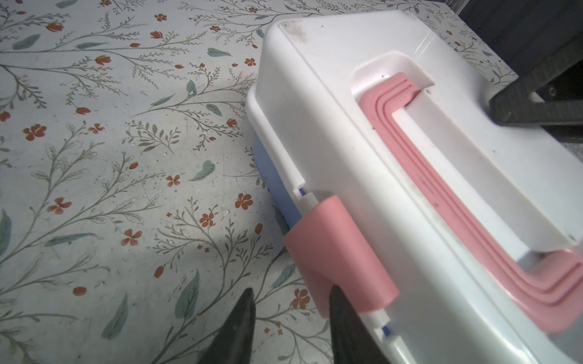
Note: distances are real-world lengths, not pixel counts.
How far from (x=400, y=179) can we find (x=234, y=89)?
240 mm

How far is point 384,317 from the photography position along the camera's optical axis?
101mm

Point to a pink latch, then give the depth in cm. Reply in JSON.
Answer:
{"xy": [341, 258], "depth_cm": 9.2}

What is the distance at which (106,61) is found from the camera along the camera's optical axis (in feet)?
0.787

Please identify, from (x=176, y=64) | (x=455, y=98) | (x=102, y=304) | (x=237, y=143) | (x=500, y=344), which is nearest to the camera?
(x=500, y=344)

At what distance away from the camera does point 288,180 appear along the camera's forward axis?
0.423ft

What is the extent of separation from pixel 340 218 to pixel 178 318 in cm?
14.3

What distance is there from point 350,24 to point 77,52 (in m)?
0.307

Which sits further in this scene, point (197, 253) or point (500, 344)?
point (197, 253)

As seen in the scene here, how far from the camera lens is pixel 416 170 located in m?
0.095

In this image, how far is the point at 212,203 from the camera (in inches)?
7.60

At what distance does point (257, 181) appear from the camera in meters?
0.214

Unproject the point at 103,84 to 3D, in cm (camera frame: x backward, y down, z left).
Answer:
(-22.5, -10.0, 20.8)

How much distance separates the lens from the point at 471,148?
105mm

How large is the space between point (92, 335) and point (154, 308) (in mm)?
36

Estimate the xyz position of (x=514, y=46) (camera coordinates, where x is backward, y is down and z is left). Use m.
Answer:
(-0.522, -0.323, -0.567)

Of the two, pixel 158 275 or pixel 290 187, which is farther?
pixel 158 275

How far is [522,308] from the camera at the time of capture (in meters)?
0.075
